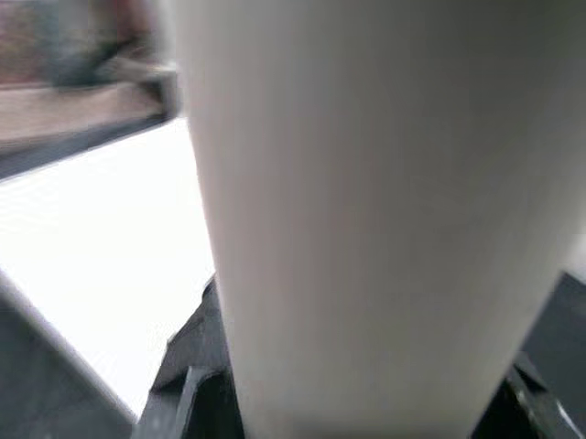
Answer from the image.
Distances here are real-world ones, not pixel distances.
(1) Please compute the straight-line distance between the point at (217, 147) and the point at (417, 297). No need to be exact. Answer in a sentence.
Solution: It's about 3 cm.
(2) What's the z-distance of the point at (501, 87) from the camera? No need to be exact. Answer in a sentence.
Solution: It's about 4 cm away.
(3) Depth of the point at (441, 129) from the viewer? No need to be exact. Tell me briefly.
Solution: Estimated at 4 cm.
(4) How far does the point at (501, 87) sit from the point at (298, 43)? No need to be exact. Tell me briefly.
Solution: roughly 2 cm
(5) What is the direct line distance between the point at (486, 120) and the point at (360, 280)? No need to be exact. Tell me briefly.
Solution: Close to 2 cm.
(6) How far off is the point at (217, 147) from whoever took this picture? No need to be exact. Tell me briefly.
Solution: Looks like 5 cm.
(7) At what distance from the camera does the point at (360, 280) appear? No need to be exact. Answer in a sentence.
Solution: The point at (360, 280) sits about 5 cm away.
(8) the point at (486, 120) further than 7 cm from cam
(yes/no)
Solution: No.
